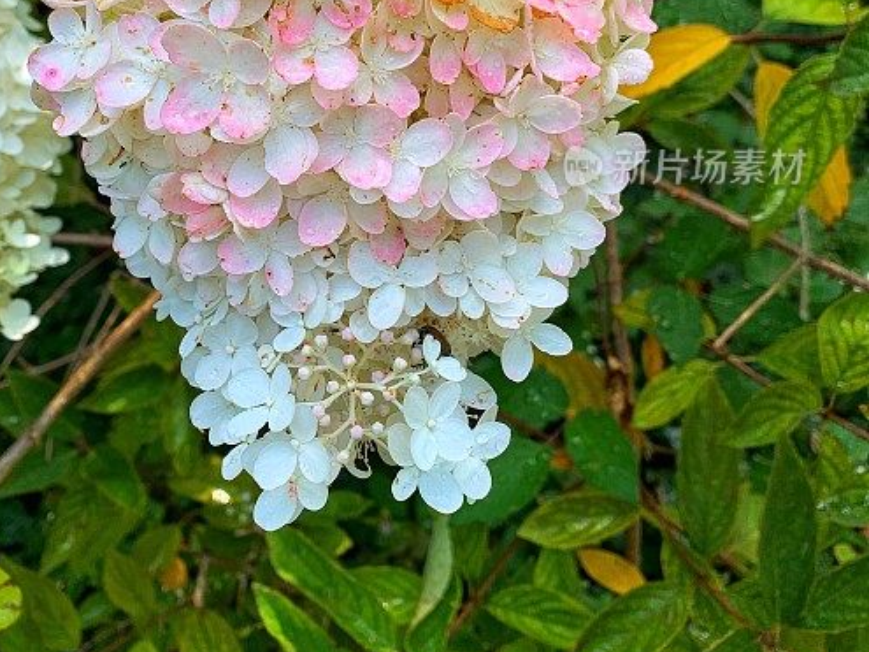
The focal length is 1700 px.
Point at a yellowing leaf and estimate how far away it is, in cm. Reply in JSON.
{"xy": [836, 169], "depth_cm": 58.8}
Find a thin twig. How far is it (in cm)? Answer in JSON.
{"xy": [25, 443], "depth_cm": 55.9}
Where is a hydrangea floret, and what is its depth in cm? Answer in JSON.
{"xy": [353, 99], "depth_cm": 36.8}
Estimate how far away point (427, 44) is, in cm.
37.8
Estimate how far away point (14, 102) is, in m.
0.526
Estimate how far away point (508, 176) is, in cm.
38.0
